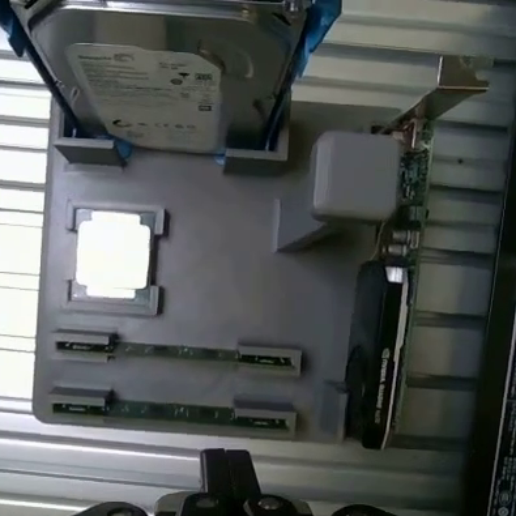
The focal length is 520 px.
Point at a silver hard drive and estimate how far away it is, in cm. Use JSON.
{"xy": [188, 77], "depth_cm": 21.0}
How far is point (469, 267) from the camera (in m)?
0.319
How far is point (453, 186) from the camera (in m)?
0.318
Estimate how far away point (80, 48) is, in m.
0.192
